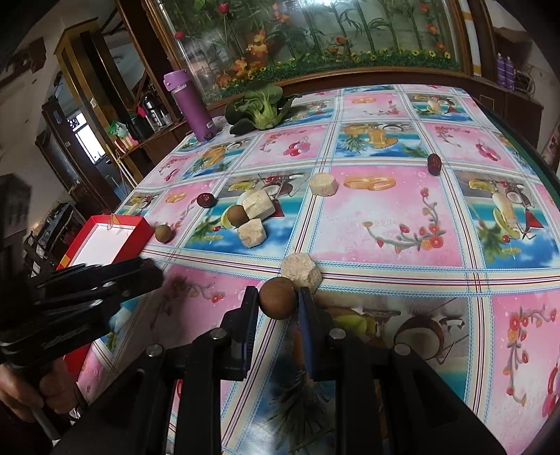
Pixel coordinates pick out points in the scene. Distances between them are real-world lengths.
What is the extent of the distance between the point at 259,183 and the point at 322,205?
96 millimetres

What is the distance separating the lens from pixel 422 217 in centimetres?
15.2

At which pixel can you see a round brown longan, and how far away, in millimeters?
[278, 301], 113 millimeters

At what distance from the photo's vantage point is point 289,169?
260mm

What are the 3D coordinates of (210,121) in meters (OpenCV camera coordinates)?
(-0.181, -0.307, 0.500)

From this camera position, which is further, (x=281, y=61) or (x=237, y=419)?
(x=281, y=61)

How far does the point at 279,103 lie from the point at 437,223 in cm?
37.8

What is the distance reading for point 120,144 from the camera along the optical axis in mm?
1505

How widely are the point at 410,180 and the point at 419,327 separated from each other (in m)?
0.15

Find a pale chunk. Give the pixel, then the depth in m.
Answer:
(301, 271), 0.139 m

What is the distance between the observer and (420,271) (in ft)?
0.41

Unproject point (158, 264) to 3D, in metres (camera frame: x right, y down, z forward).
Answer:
(-0.139, 0.032, 0.224)

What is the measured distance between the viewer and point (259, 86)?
362 mm

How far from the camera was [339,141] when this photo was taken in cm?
27.4

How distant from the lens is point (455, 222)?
0.448 feet

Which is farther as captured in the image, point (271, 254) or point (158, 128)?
point (158, 128)

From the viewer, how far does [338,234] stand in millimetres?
172

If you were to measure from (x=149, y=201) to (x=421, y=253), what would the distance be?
0.44m
